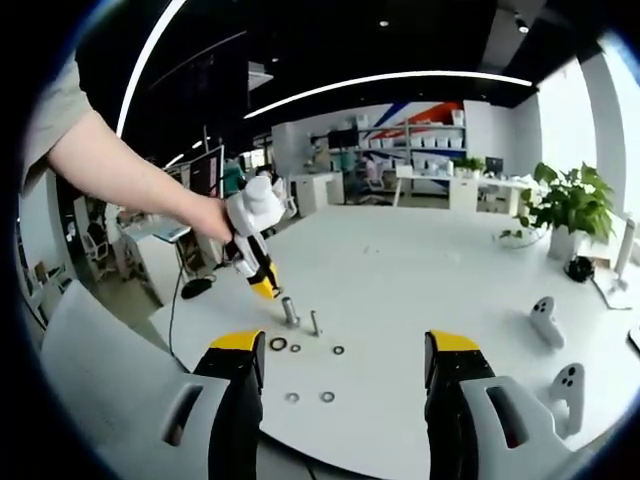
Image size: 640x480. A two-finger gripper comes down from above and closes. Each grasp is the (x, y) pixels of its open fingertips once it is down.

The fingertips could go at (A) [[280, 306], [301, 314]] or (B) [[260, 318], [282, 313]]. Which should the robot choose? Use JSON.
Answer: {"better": "A", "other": "finger_hits_object"}

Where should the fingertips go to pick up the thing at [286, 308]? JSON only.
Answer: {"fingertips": [[279, 313], [299, 308]]}

